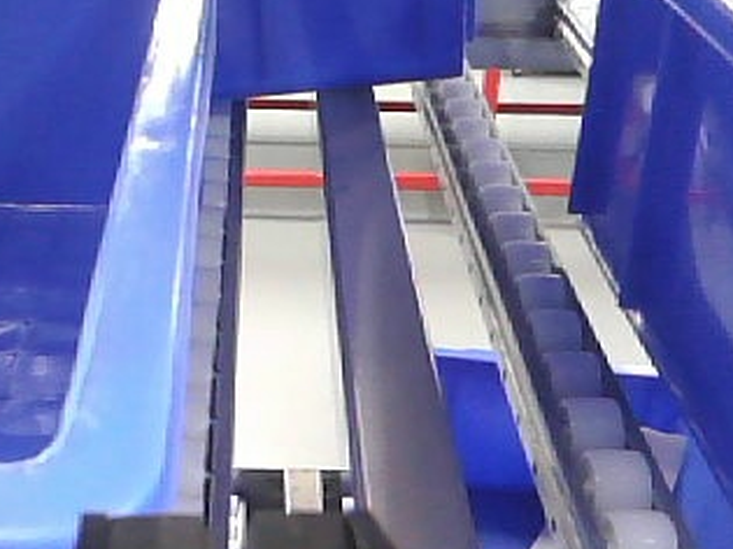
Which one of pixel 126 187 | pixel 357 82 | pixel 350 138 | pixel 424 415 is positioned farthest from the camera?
pixel 357 82

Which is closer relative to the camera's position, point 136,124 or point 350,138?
point 136,124

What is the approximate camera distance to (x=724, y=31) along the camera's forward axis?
0.403 m

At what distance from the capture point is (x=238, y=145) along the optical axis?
0.694 meters

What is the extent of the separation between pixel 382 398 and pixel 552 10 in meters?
0.649

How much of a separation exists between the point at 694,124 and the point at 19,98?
13.58 inches

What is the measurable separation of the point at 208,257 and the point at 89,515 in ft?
1.412

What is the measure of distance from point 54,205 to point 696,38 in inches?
13.85

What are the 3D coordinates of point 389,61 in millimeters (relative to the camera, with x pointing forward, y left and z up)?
(761, -15, 139)

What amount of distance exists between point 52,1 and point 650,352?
342mm

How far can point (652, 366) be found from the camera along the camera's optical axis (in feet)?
1.773

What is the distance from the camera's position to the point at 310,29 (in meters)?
0.742

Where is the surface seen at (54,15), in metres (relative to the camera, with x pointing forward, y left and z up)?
(0.588, 0.162, 0.136)

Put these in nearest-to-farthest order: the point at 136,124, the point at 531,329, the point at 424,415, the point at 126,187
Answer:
the point at 126,187, the point at 136,124, the point at 424,415, the point at 531,329

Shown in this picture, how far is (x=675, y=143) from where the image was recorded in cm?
47.9

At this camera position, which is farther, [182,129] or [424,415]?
[424,415]

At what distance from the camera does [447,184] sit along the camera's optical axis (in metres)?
0.710

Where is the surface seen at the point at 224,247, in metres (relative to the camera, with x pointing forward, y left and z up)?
(0.560, 0.069, 0.013)

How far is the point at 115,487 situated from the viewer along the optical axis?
0.172m

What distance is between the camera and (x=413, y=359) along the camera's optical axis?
0.499 m

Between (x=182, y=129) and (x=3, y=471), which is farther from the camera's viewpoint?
(x=182, y=129)

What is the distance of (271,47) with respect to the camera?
743 mm

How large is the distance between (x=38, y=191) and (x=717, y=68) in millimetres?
367
